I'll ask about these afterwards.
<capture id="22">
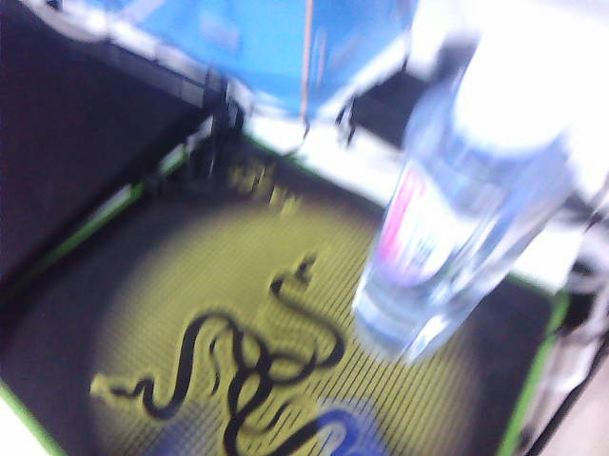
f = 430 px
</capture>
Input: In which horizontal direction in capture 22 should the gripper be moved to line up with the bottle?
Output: right
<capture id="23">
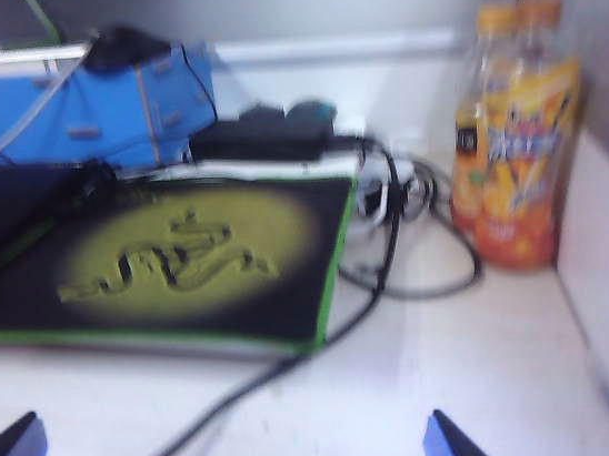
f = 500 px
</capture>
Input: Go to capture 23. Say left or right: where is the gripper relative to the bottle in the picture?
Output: left
